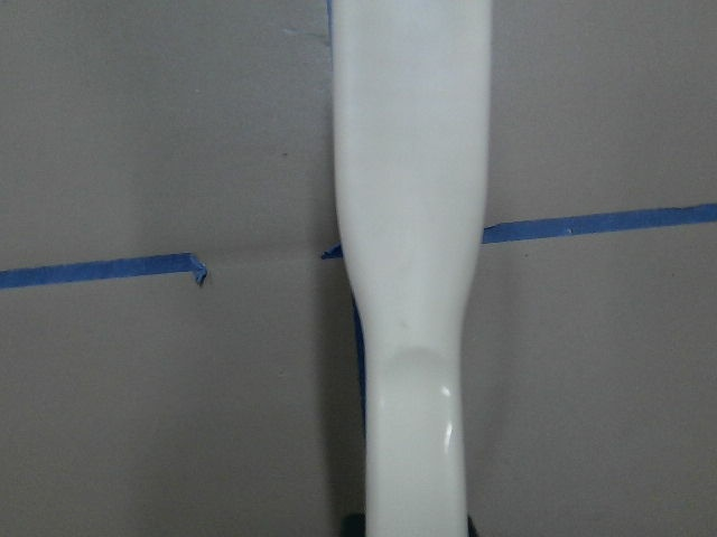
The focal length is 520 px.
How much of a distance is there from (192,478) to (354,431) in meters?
0.090

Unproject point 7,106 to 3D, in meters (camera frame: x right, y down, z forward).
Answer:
(-0.188, -0.086, 0.275)

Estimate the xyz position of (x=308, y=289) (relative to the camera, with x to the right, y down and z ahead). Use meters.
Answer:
(-0.027, 0.012, 0.275)

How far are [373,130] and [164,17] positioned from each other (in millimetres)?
185

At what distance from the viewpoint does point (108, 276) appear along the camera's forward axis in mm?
275

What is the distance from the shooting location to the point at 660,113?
10.86 inches

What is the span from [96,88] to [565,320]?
278 mm

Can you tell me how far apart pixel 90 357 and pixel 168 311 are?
0.048 metres

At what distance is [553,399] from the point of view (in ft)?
0.903

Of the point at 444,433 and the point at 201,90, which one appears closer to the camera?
the point at 444,433

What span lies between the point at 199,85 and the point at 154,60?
2.8cm

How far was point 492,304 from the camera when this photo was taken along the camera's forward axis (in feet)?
0.902

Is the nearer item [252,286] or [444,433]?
[444,433]

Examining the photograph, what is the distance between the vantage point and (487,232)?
0.275m

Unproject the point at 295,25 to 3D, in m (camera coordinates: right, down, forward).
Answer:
(-0.034, -0.129, 0.276)

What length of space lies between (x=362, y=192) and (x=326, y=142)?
126mm

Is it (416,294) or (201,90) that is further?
(201,90)

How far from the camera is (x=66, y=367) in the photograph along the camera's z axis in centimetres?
27.4

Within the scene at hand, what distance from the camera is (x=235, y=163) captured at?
275 mm

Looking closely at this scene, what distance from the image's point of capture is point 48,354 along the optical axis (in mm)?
274

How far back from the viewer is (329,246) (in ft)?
0.903
